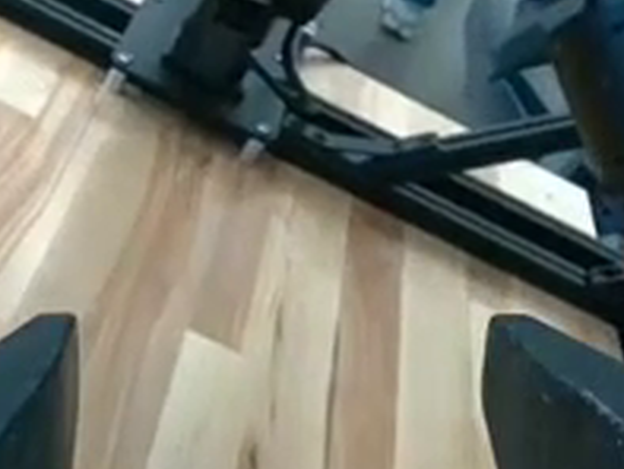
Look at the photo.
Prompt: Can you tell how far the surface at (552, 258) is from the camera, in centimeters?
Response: 80.7 cm

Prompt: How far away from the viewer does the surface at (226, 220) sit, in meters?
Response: 0.659 m

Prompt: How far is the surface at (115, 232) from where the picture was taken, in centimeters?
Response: 59.7 cm

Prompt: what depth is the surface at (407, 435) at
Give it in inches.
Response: 23.7 in

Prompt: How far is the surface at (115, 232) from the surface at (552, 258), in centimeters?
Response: 36.4 cm

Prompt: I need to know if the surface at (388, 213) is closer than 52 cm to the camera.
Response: no

